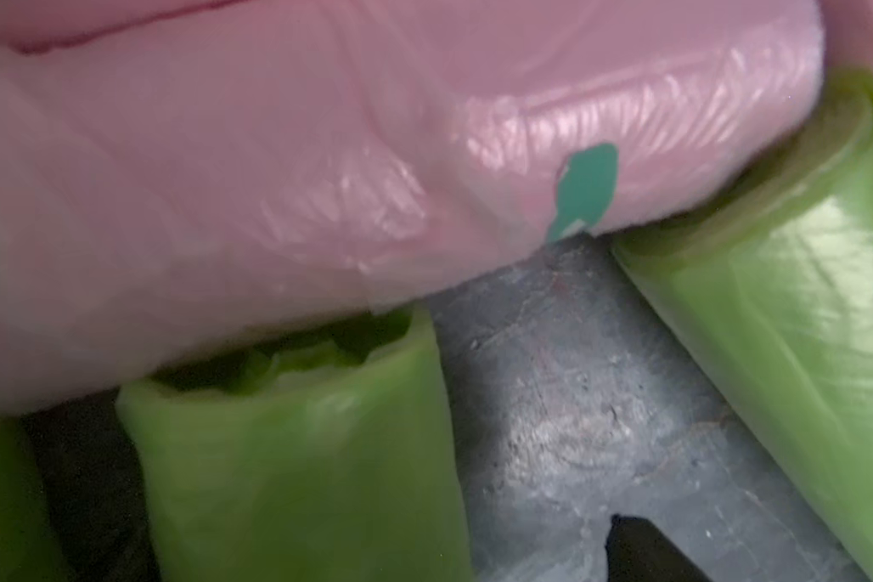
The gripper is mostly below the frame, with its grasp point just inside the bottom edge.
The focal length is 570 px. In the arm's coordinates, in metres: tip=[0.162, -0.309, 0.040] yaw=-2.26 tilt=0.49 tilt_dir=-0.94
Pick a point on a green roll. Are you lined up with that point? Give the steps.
Green roll: at (306, 547)
Going straight down, the gripper lands at: (386, 562)
Gap right in the picture ≈ -0.013 m
Gap up in the picture ≈ 0.013 m
Picture right, in the arm's axes = (cos(yaw), sin(yaw)) = (cos(-2.26), sin(-2.26)) = (-0.636, -0.772)
Picture up, in the arm's axes = (-sin(yaw), cos(yaw)) = (0.772, -0.636)
Move = gap right × picture right + gap up × picture up = -0.013 × (-0.636, -0.772) + 0.013 × (0.772, -0.636) = (0.018, 0.002) m
New position = tip + move = (0.162, -0.309) + (0.018, 0.002) = (0.180, -0.307) m
Length of the move = √(0.018² + 0.002²) = 0.018 m
Lined up (within 0.02 m)? 0.018 < 0.02, so yes
